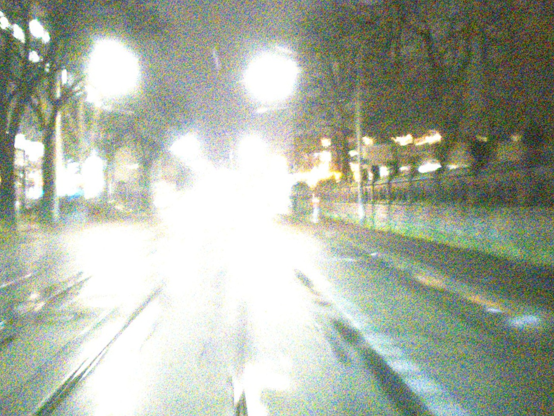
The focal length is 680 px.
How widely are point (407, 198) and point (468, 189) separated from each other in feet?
23.1

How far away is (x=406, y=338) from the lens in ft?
25.2

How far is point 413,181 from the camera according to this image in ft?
85.6

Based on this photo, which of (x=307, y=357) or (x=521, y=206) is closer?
(x=307, y=357)

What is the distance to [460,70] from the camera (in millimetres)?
25646

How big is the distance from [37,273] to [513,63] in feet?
79.1

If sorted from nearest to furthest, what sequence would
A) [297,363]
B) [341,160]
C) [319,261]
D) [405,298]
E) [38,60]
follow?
[297,363], [405,298], [319,261], [38,60], [341,160]

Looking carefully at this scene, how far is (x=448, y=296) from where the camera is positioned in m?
11.4

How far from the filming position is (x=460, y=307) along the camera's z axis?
10413 mm

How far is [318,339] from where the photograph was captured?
7594mm

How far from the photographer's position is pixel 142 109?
4620 cm

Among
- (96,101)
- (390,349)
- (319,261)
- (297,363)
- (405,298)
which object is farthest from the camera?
(96,101)

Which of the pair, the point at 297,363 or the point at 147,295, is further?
the point at 147,295

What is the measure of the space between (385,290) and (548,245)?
5162 mm

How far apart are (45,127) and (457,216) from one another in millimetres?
21369

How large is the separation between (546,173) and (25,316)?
11.4m

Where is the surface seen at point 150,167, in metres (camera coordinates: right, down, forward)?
(-12.87, -3.98, 69.29)

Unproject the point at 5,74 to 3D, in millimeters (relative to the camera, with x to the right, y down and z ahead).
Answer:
(-11130, -5197, 27643)

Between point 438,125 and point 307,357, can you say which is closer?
point 307,357

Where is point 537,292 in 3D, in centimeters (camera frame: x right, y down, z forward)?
(387, 120, 1033)

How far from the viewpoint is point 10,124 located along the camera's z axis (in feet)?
88.4

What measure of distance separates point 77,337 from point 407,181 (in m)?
20.8

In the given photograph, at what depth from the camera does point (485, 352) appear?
7.25 metres
